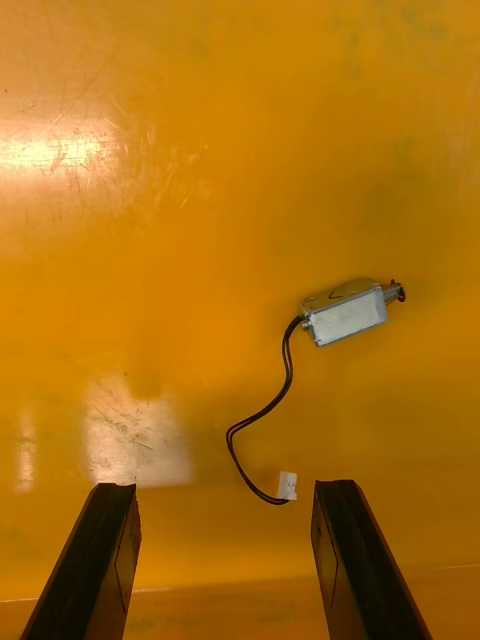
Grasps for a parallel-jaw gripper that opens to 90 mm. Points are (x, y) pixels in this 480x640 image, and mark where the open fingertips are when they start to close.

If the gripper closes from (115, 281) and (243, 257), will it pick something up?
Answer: No

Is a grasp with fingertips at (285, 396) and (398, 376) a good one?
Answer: No

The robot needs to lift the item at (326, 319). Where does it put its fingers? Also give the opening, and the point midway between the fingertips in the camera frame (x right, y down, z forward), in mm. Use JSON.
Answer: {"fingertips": [[319, 253], [354, 358]], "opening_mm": 34, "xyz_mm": [30, 0, 112]}

